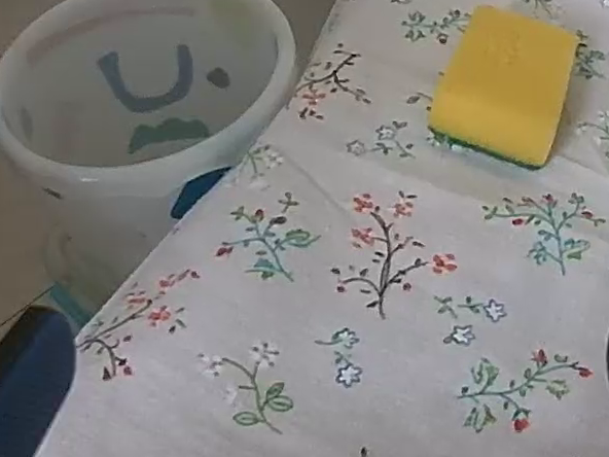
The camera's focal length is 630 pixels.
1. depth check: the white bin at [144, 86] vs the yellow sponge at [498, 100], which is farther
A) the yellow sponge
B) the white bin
B)
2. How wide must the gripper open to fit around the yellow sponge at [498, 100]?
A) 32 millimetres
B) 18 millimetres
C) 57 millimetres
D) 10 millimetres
C)
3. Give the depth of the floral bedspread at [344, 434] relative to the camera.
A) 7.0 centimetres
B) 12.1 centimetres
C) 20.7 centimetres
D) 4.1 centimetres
C)
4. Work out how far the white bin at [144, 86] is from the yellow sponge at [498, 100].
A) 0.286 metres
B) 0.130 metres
A)
